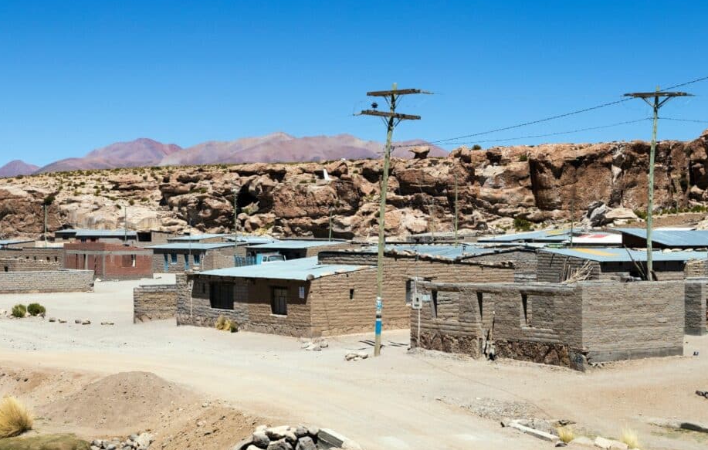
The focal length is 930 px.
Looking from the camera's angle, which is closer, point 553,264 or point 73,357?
point 73,357

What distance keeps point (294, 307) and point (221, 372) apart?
8.22 metres

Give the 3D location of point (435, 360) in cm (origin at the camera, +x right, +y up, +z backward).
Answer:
(254, -424, -2919)

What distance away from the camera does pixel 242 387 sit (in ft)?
80.6

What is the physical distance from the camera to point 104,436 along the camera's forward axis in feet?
75.9

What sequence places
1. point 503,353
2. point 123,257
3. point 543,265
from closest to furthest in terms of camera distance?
1. point 503,353
2. point 543,265
3. point 123,257

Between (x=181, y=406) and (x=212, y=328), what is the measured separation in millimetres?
15748

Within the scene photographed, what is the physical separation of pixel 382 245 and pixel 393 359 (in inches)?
159

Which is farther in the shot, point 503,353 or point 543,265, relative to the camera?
point 543,265

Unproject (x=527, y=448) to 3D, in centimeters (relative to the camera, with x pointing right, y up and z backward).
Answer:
(331, -425, -1775)

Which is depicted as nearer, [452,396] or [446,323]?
[452,396]

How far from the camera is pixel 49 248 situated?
79.0 metres

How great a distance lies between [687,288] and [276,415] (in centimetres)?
2002

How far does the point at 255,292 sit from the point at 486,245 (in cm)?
2108

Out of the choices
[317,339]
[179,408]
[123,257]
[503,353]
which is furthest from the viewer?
[123,257]

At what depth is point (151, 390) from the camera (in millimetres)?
24370

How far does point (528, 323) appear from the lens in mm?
27565

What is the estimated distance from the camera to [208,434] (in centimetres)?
2079

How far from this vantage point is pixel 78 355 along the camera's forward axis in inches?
1266

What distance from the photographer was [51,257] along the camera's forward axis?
76.1 metres

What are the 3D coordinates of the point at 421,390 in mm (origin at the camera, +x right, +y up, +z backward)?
(1760, -4335, -24360)

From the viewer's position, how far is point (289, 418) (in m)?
20.3

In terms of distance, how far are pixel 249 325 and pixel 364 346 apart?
20.7 feet
